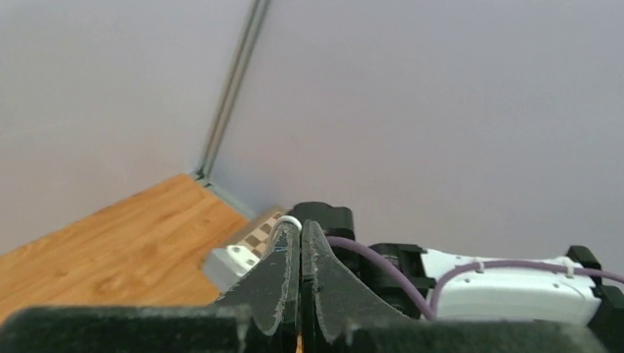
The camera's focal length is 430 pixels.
**Does the spot at pixel x=19, y=115 lie farther from the camera than the spot at pixel x=353, y=11? Reply YES or NO.**
NO.

**What depth does the camera see the spot at pixel x=600, y=180 at? No need to be exact.**
I'd estimate 0.75 m.

**The spot at pixel x=623, y=281 from the spot at pixel x=451, y=196, distance? No need to be exact.**
They're about 0.44 m apart.

**dist the spot at pixel x=169, y=152 to the spot at pixel x=488, y=238? No need to be exact.**
About 0.71 m apart.

**distance from camera to the spot at pixel x=488, y=238? No need to be exact.**
Maybe 0.87 m.

